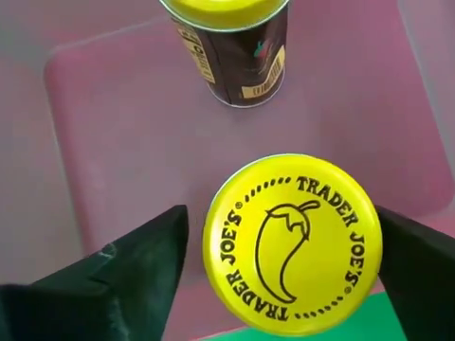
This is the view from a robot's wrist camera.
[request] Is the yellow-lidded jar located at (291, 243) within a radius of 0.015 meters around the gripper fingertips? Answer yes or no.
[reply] No
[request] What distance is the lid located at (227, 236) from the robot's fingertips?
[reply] 0.034 meters
